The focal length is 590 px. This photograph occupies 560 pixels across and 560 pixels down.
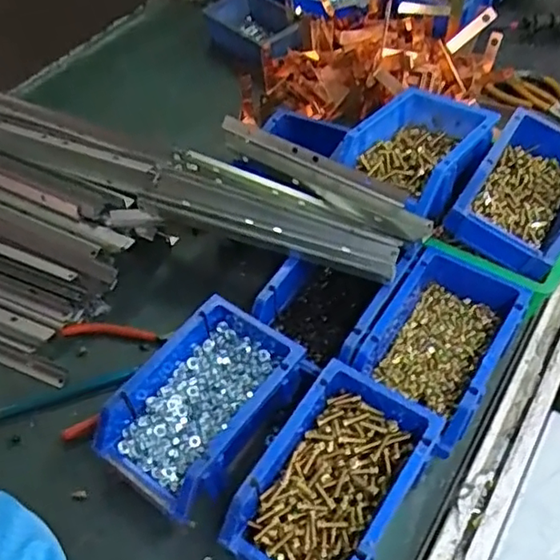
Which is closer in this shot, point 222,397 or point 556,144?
point 222,397

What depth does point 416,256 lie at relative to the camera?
1.770 feet

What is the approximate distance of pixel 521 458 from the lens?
20.32 inches

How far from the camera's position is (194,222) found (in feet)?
1.892

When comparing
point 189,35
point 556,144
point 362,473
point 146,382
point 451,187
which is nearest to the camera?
point 362,473

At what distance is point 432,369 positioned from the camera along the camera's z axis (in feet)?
1.692

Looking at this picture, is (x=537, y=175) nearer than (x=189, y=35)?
Yes

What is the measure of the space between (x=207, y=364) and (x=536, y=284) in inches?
11.79

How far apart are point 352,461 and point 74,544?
231 mm

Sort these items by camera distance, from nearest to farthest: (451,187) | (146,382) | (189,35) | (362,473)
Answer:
(362,473)
(146,382)
(451,187)
(189,35)

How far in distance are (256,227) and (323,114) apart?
0.863 ft

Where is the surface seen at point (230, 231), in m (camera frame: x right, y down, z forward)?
(-0.047, -0.046, 0.556)

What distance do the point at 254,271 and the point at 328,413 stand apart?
0.693 ft

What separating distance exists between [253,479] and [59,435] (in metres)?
0.201

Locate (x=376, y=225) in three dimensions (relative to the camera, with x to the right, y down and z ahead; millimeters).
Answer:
(87, -49, 538)

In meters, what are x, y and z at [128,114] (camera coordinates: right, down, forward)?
(-0.262, -0.286, 1.027)

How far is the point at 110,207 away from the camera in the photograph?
0.603 metres

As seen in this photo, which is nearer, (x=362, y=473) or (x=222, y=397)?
(x=362, y=473)

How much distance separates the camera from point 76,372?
1.856 feet

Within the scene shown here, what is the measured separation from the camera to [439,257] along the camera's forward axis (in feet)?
1.766

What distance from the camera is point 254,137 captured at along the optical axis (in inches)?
26.27

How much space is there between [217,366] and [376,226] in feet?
0.623

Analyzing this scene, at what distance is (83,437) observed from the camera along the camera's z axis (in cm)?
51.4
